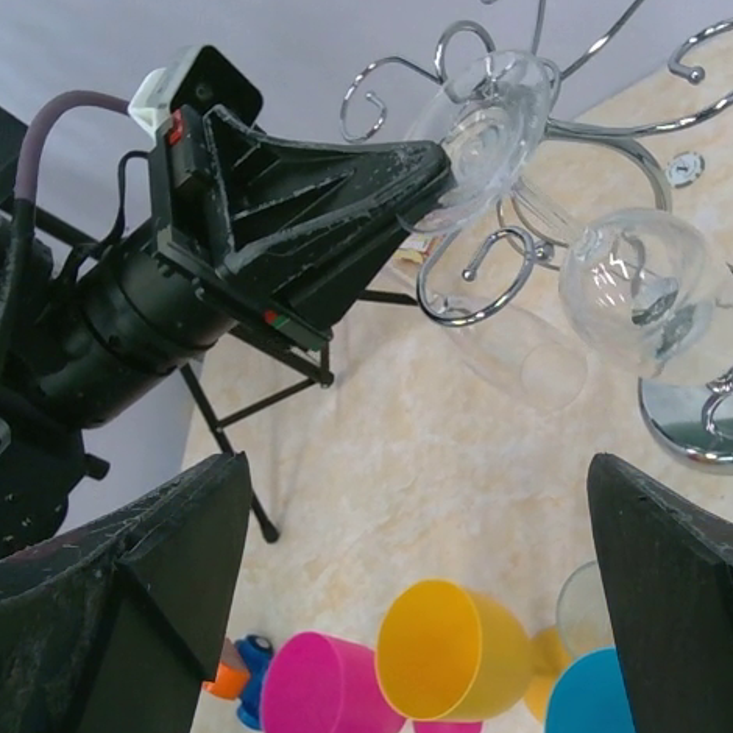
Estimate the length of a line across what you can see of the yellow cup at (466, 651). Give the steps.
Real span ≈ 9.9 cm
Endpoints: (376, 651), (531, 651)
Span in the image = 531 - 376 = 155 px
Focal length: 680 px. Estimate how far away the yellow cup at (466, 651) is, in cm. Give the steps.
Distance from the camera = focal length · real span / span in the image = 680 · 9.9 / 155 = 43.4 cm
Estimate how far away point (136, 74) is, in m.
0.750
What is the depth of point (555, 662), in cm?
52.5
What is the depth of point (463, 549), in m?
0.630
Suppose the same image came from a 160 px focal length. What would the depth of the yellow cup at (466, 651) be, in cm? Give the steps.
Distance from the camera = focal length · real span / span in the image = 160 · 9.9 / 155 = 10.2 cm
